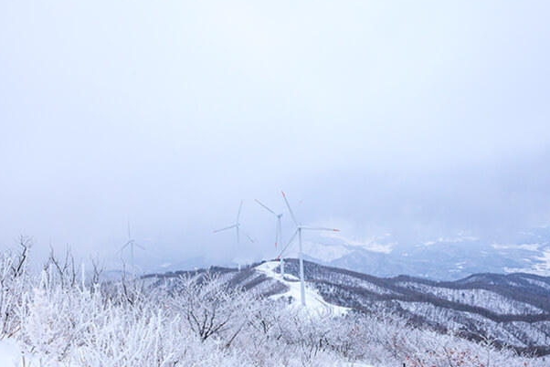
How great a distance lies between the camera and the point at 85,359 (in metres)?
5.23

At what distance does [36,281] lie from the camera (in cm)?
1506

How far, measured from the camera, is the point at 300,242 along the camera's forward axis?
58.9m

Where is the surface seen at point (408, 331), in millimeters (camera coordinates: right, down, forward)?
(20563, 22863, 52463)

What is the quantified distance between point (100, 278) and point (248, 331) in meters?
13.7

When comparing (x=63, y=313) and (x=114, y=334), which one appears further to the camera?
(x=63, y=313)

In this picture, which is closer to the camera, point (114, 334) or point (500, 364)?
point (114, 334)

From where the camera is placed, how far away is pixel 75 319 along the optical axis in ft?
22.1

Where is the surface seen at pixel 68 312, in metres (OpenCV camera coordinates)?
(-4.03, 2.56, 7.23)

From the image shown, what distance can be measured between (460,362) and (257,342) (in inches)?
600

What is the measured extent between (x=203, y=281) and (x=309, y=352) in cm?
1483

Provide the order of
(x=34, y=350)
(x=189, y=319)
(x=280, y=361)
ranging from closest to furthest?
(x=34, y=350) < (x=280, y=361) < (x=189, y=319)

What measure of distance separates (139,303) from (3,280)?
48.0 ft

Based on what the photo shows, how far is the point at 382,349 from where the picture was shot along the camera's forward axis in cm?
4373

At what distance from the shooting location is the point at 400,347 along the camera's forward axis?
42.3m

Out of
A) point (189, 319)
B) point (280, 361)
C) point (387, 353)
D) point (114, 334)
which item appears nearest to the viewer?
point (114, 334)

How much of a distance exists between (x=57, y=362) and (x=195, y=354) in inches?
212

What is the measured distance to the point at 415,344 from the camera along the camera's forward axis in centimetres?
3505

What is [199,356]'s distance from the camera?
865 centimetres

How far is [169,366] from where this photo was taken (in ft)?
23.4

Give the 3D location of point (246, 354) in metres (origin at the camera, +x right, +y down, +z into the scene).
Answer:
(-1.55, 9.60, 19.69)

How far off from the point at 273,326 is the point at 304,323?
561 centimetres

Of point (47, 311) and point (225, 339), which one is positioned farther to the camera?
point (225, 339)
